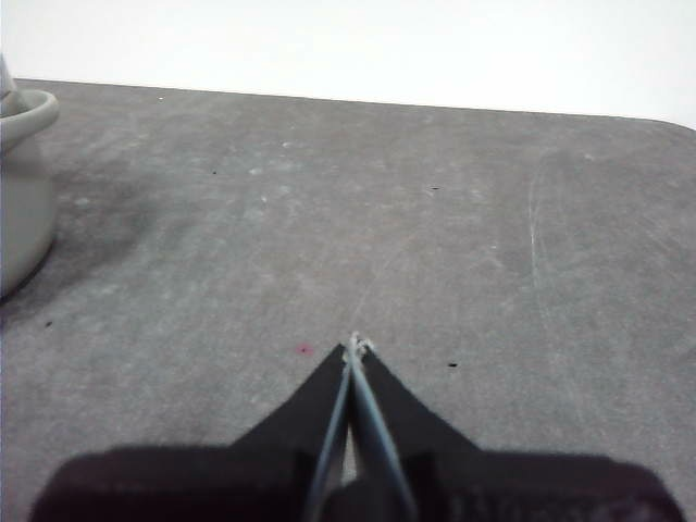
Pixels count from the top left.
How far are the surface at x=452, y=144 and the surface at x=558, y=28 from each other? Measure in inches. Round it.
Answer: ~9 inches
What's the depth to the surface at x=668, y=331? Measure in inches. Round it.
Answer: About 13 inches.
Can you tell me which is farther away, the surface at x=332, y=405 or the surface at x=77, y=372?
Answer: It's the surface at x=77, y=372.
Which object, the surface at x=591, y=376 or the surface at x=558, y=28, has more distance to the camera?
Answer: Looks like the surface at x=558, y=28.
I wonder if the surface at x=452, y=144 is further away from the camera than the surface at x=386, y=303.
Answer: yes
